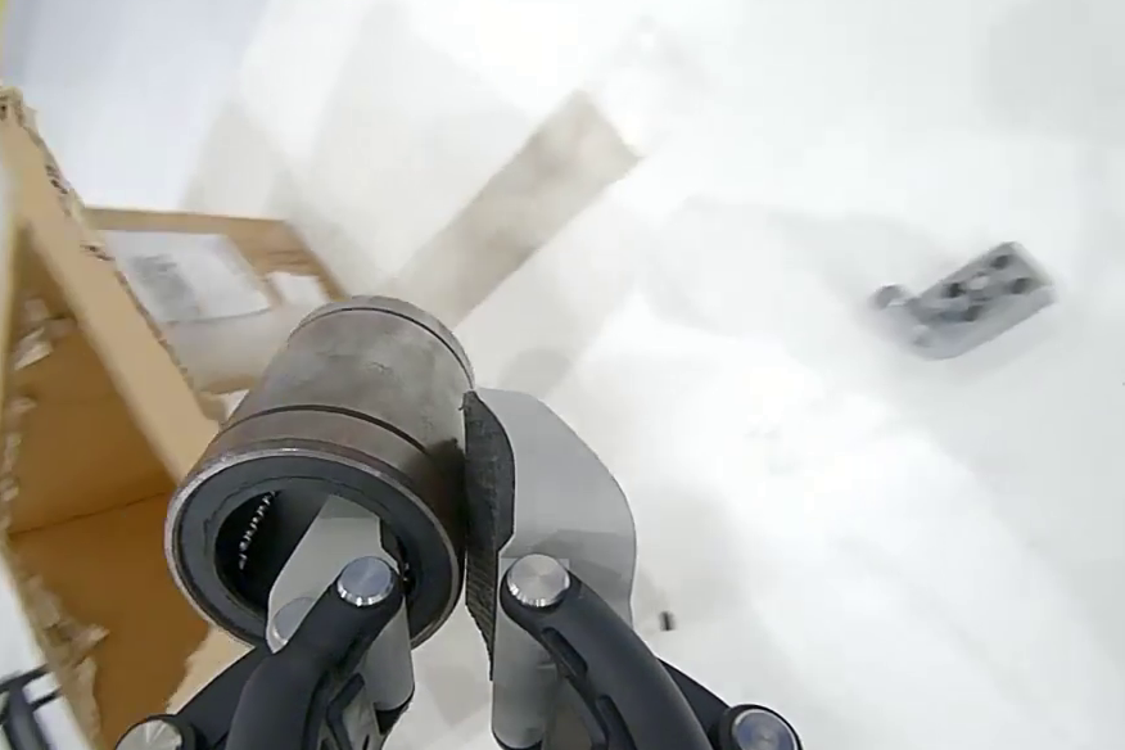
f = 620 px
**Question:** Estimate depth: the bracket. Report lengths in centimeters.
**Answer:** 19.7 cm

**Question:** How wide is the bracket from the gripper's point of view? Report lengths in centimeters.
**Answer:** 2.6 cm

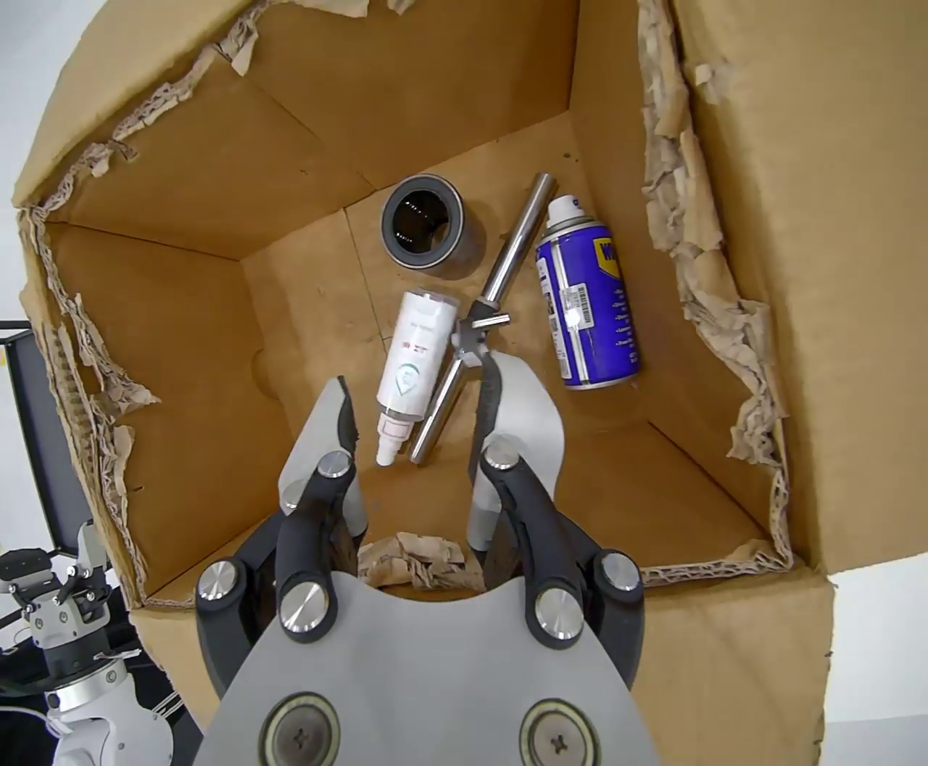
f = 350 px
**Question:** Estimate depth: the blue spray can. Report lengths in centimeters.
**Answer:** 20.0 cm

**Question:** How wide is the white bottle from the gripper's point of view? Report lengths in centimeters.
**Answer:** 3.8 cm

